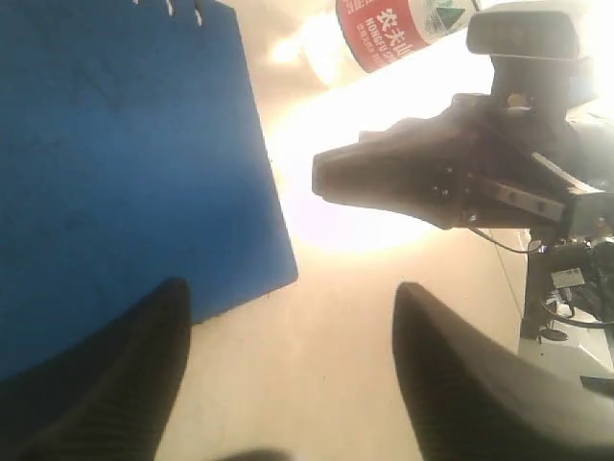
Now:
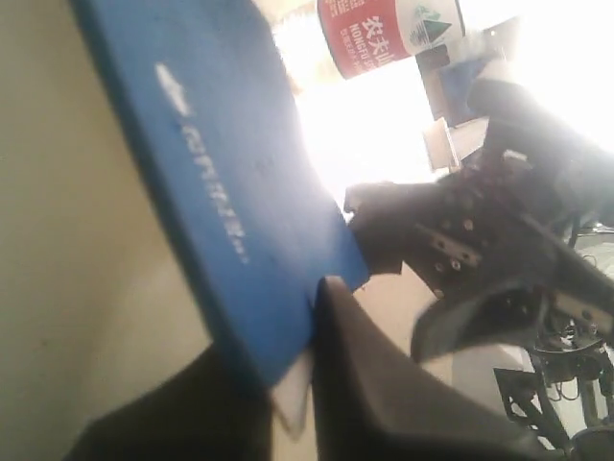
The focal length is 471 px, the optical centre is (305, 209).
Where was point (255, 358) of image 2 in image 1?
on the gripper
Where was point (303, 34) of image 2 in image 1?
[323, 32]
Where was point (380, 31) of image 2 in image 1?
[394, 22]
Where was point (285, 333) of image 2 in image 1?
on the gripper
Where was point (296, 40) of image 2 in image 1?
[317, 39]
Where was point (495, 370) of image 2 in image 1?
[582, 378]
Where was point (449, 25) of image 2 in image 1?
[463, 10]
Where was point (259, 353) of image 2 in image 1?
on the gripper
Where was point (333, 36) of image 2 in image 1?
[350, 32]
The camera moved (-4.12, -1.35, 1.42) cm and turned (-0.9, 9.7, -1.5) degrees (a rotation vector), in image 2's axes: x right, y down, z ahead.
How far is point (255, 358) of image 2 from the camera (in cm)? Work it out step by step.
Same point in image 1: it moves with the camera, so can't triangulate
Depth by eye ≈ 7.6 cm
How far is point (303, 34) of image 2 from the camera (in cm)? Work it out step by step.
Same point in image 1: (323, 32)
Lens distortion: small
Without the rotation = (323, 32) rotated by (0.9, -9.7, 1.5) degrees = (248, 22)
Disparity in x = 248 - 303 = -55 px
Pixels from centre = 248 - 305 = -57 px
Depth = (focal length * move right - pixels from centre * move ahead) / disparity = (471 * (-4.12) - (-57) * 1.42) / (-55) = (-1940.52 - (-80.94)) / (-55) = -1859.58 / (-55) = 33.8 cm
